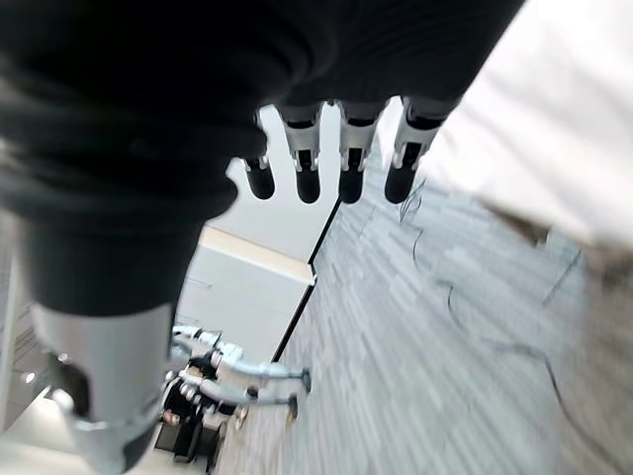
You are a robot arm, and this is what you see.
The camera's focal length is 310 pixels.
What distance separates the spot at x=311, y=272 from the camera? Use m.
Approx. 2.447 m
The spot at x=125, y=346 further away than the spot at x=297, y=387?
No
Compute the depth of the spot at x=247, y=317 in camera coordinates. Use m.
Approx. 2.394 m
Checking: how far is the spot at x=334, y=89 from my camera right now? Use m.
Approx. 0.084 m
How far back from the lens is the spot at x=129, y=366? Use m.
Approx. 0.074 m
